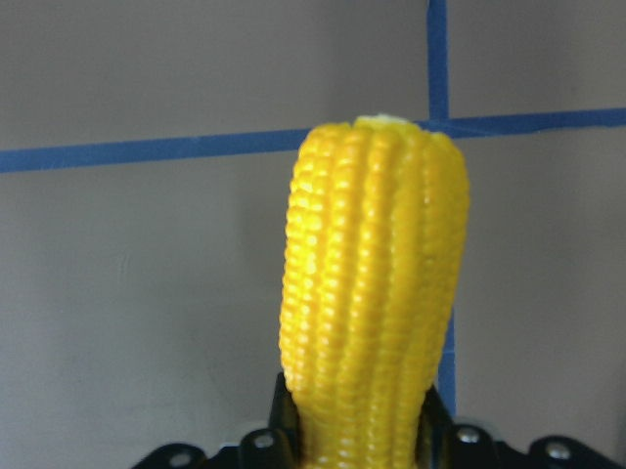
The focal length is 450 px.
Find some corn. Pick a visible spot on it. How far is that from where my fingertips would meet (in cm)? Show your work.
Where the fingertips would meet: at (350, 398), depth: about 16.0 cm
Corn: at (379, 199), depth: about 11.6 cm
Ahead = object depth - fingertip depth = 11.6 - 16.0 = -4.4 cm
Right of the fingertips: about 0.4 cm
Down from the fingertips: about -6.7 cm
Distance = sqrt(ahead^2 + right^2 + down^2) = sqrt((-4.4)^2 + 0.4^2 + (-6.7)^2) = 8.0 cm
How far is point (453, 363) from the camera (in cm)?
24.5
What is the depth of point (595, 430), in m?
0.26
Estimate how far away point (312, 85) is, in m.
0.21
